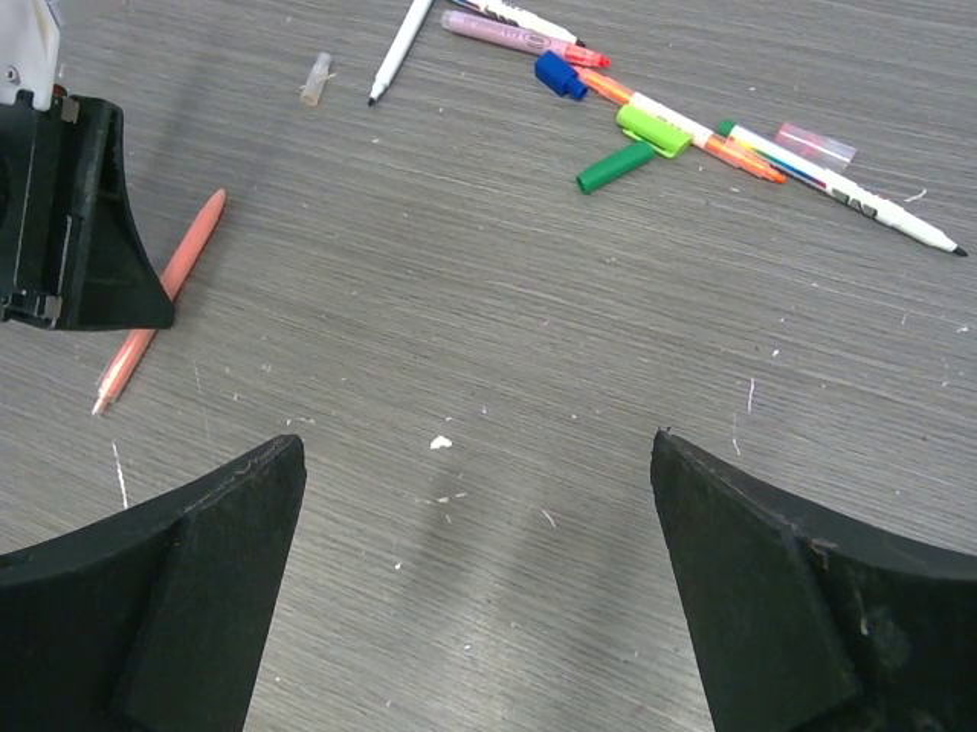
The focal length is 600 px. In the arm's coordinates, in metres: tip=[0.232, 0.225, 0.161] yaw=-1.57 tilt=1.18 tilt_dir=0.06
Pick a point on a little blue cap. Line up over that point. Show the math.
Little blue cap: at (554, 72)
Where the gripper would land: (517, 499)
Error right in the picture ≈ 0.026 m
Error up in the picture ≈ 0.235 m
Picture right, in the arm's axes = (cos(yaw), sin(yaw)) = (cos(-1.57), sin(-1.57)) = (0.001, -1.000)
Picture up, in the arm's axes = (-sin(yaw), cos(yaw)) = (1.000, 0.001)
Move = error right × picture right + error up × picture up = 0.026 × (0.001, -1.000) + 0.235 × (1.000, 0.001) = (0.235, -0.026) m
Target = tip + move = (0.232, 0.225) + (0.235, -0.026) = (0.467, 0.199) m
Length of the move = √(0.235² + (-0.026)²) = 0.236 m
Lined up before moving (within 0.02 m)? 0.236 ≥ 0.02, so no
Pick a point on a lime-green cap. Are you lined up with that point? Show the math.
Lime-green cap: at (638, 125)
Where the gripper would land: (517, 499)
Error right in the picture ≈ 0.070 m
Error up in the picture ≈ 0.197 m
Picture right, in the arm's axes = (cos(yaw), sin(yaw)) = (cos(-1.57), sin(-1.57)) = (0.001, -1.000)
Picture up, in the arm's axes = (-sin(yaw), cos(yaw)) = (1.000, 0.001)
Move = error right × picture right + error up × picture up = 0.070 × (0.001, -1.000) + 0.197 × (1.000, 0.001) = (0.197, -0.070) m
Target = tip + move = (0.232, 0.225) + (0.197, -0.070) = (0.429, 0.155) m
Length of the move = √(0.197² + (-0.070)²) = 0.209 m
Lined up (within 0.02 m)? 0.209 ≥ 0.02, so no
